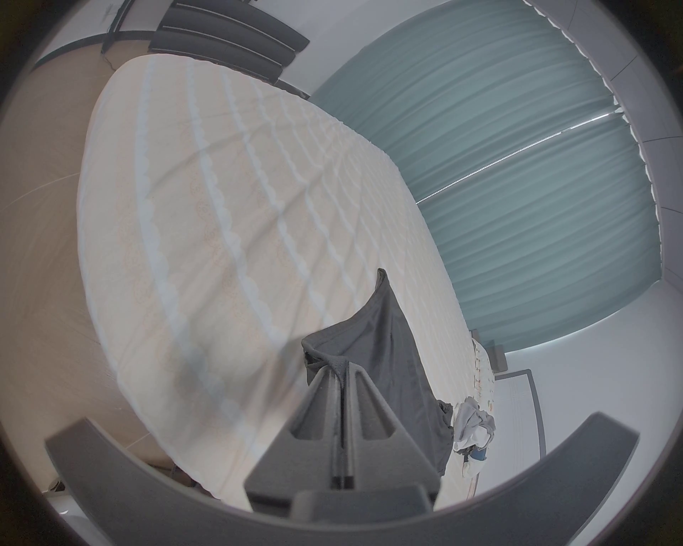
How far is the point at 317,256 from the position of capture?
0.862 feet

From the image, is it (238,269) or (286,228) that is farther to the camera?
(286,228)

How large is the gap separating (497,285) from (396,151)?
1.447m

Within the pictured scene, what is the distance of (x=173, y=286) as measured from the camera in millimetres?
120

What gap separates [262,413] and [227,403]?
35mm

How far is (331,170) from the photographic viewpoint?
39.0 centimetres

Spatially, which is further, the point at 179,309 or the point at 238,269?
the point at 238,269

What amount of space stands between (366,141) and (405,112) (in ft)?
2.908

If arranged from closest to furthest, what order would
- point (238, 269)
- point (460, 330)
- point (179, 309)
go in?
1. point (179, 309)
2. point (238, 269)
3. point (460, 330)

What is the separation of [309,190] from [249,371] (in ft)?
0.920

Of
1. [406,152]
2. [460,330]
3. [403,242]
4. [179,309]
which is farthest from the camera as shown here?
[406,152]

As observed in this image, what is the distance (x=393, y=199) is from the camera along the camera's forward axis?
71.6 cm

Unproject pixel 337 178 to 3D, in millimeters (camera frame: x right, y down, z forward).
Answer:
(-7, -216, 397)

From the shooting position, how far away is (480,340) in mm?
1553

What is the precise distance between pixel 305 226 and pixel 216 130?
194mm

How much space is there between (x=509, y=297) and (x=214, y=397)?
198.9 centimetres

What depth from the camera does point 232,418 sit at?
0.117 m

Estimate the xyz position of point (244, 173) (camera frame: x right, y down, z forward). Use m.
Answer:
(-0.126, -0.130, 0.208)

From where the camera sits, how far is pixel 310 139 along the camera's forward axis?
0.374 metres

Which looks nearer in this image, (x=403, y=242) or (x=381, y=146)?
(x=403, y=242)

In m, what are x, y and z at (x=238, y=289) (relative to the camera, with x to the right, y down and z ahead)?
(-0.099, 0.016, 0.165)

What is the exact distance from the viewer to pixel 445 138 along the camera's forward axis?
3.684ft

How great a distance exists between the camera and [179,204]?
13.8 cm
